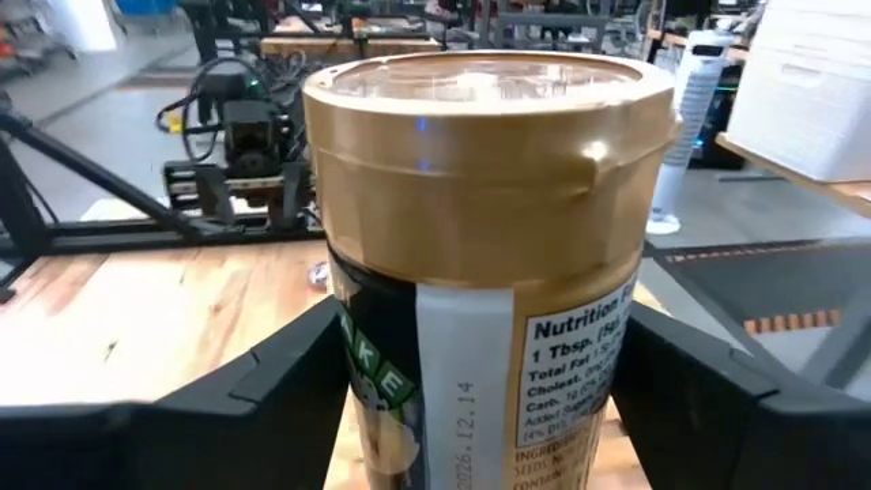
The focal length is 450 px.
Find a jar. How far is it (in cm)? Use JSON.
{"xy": [485, 259], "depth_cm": 6.0}
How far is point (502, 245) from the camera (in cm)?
5.9
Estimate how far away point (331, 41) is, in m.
2.044
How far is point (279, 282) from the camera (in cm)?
63.4
